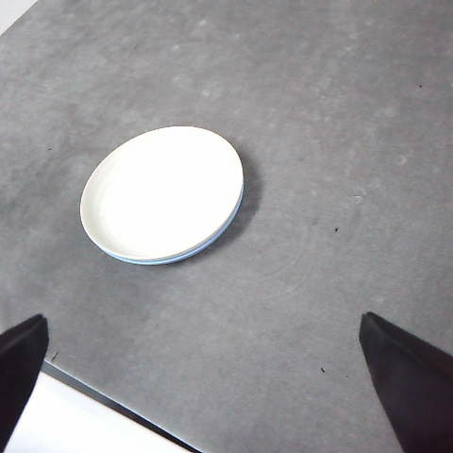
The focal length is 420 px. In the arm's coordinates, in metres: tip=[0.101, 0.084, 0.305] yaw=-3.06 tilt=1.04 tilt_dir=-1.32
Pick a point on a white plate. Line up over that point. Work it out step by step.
White plate: at (163, 195)
Going straight down, the gripper lands: below the image
Gap right in the image ~ -0.126 m
Gap up in the image ~ 0.295 m
Image right, in the arm's axes = (cos(yaw), sin(yaw)) = (cos(-3.06), sin(-3.06)) = (-0.997, -0.082)
Image up, in the arm's axes = (-sin(yaw), cos(yaw)) = (0.082, -0.997)
Move = gap right * image right + gap up * image up = -0.126 * (-0.997, -0.082) + 0.295 * (0.082, -0.997) = (0.150, -0.284) m
Target = tip + move = (0.101, 0.084) + (0.150, -0.284) = (0.251, -0.200) m
Length of the move = sqrt(0.150**2 + (-0.284)**2) = 0.321 m
Lined up before the move (within 0.02 m)? 0.321 >= 0.02, so no
